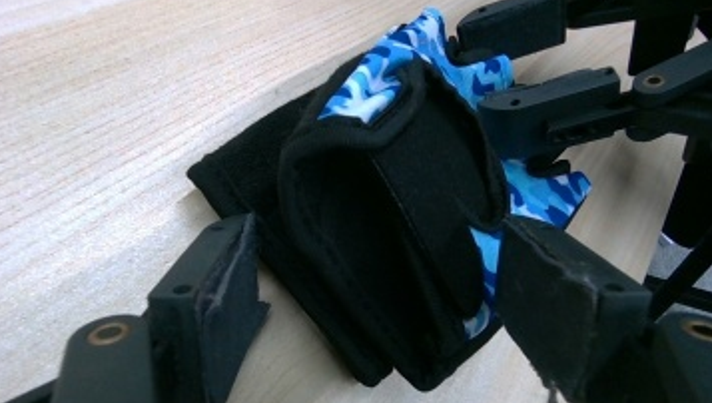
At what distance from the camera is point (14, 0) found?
0.11 meters

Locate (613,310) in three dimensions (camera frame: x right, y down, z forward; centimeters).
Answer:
(3.7, 1.6, 6.2)

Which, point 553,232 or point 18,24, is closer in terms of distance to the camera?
point 553,232

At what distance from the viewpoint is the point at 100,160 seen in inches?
4.07

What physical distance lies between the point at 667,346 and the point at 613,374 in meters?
0.01

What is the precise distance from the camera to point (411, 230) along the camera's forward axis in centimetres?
10.4

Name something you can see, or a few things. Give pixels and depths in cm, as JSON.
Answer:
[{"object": "black cuff", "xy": [391, 222], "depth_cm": 10.7}]

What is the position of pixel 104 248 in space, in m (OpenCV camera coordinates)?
(-0.057, 0.011, 0.096)

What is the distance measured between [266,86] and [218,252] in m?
0.08

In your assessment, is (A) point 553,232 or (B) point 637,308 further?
(A) point 553,232

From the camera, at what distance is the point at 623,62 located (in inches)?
9.85

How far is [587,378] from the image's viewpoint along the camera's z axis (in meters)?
0.07

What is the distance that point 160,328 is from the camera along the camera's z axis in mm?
61

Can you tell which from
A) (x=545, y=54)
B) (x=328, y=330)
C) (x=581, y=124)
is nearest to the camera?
(x=328, y=330)

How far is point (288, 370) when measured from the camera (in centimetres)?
10.2

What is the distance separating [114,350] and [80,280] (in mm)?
45

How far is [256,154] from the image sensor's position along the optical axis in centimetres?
11.3

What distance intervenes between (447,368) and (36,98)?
120 mm
